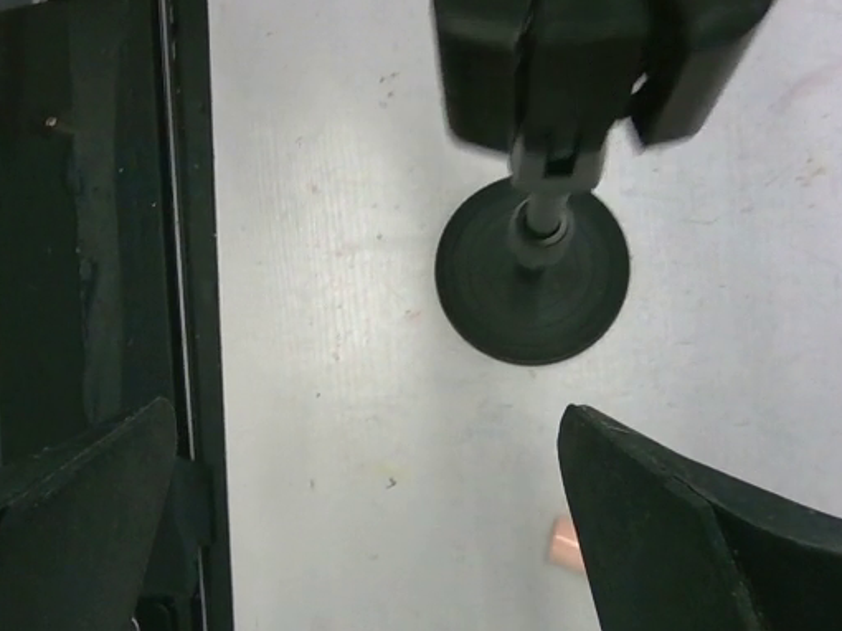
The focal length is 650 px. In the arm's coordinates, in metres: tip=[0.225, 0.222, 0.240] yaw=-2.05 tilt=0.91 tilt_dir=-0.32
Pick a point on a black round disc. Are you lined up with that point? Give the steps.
Black round disc: at (525, 316)
Spot straight below the gripper: (449, 381)
Error right in the image ≈ 0.044 m
Error up in the image ≈ 0.037 m
Image right, in the arm's axes = (cos(yaw), sin(yaw)) = (cos(-2.05), sin(-2.05)) = (-0.461, -0.887)
Image up, in the arm's axes = (-sin(yaw), cos(yaw)) = (0.887, -0.461)
Move = error right × image right + error up × image up = 0.044 × (-0.461, -0.887) + 0.037 × (0.887, -0.461) = (0.013, -0.056) m
New position = tip + move = (0.225, 0.222) + (0.013, -0.056) = (0.238, 0.166) m
Length of the move = √(0.013² + (-0.056)²) = 0.057 m
Lined up (within 0.02 m)? 0.057 ≥ 0.02, so no
